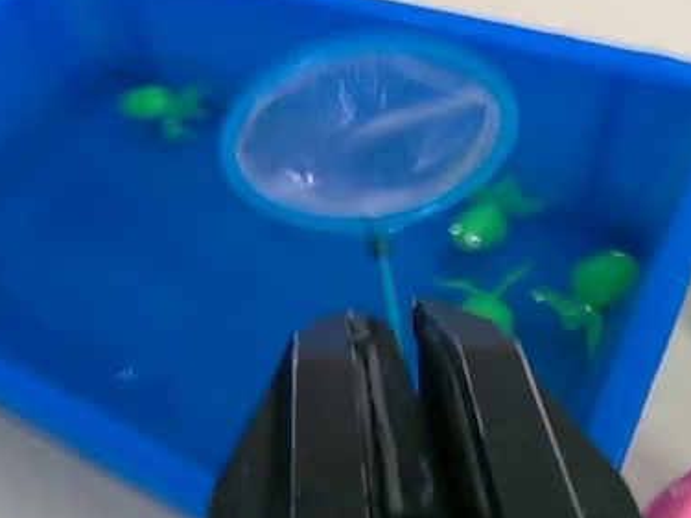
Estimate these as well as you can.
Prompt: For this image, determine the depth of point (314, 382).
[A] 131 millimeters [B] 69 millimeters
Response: [B] 69 millimeters

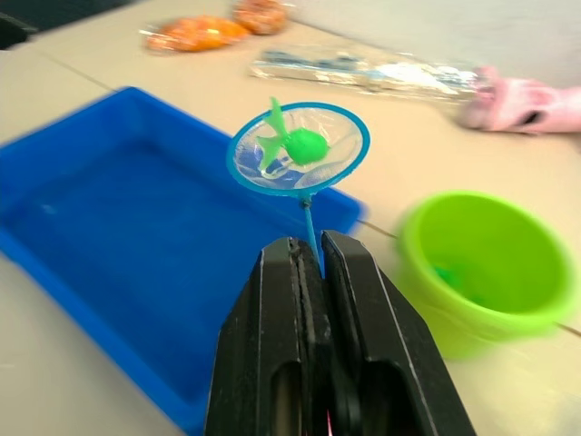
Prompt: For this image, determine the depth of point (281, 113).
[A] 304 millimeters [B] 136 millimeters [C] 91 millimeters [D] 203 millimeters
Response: [D] 203 millimeters

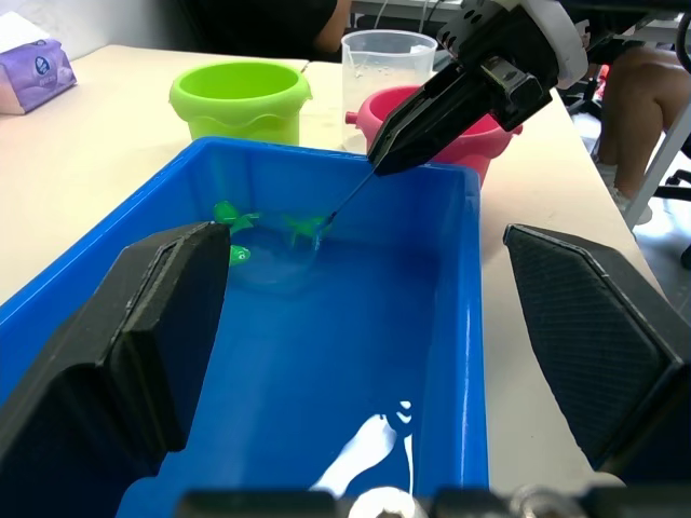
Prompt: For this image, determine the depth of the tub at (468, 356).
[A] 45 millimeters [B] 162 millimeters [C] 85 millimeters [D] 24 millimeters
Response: [B] 162 millimeters

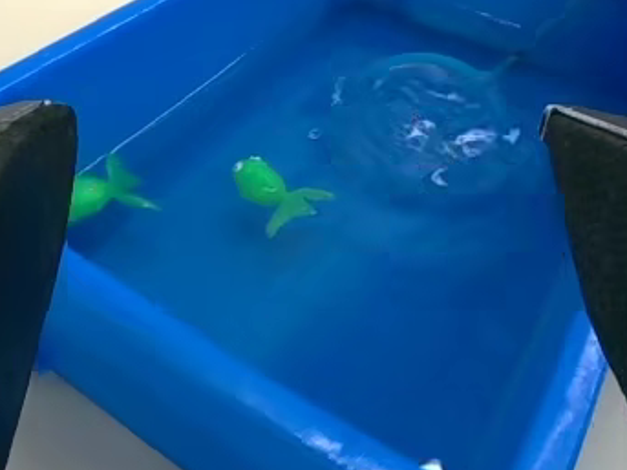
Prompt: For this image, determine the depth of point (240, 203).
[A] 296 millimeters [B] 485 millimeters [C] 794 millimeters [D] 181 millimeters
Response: [A] 296 millimeters

